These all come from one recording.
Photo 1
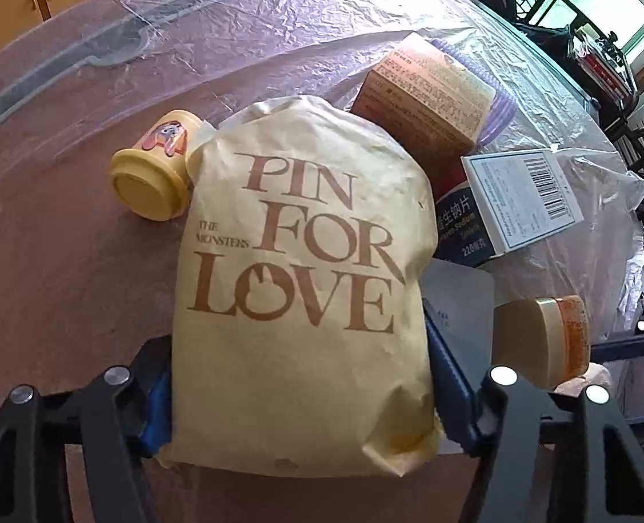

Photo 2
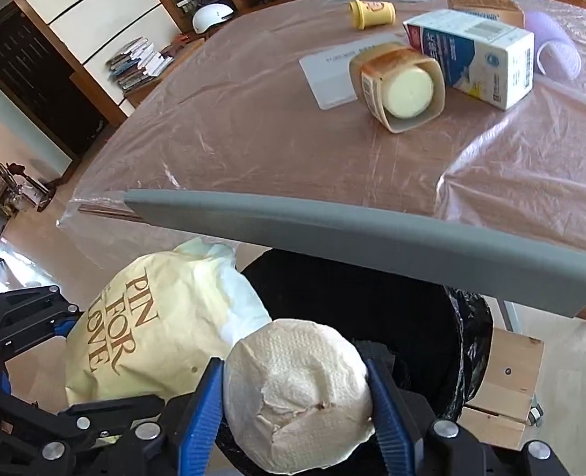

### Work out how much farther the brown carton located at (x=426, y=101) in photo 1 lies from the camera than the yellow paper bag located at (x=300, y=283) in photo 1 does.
5.4 centimetres.

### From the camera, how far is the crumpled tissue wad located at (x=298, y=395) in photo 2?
9.2 centimetres.

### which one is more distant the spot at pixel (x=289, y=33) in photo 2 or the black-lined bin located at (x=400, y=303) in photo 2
The spot at pixel (x=289, y=33) in photo 2.

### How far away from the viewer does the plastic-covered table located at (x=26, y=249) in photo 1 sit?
11.5 centimetres.

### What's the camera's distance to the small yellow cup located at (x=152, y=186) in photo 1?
11.1 centimetres.

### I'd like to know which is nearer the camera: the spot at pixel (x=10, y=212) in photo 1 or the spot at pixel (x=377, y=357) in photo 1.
The spot at pixel (x=377, y=357) in photo 1.

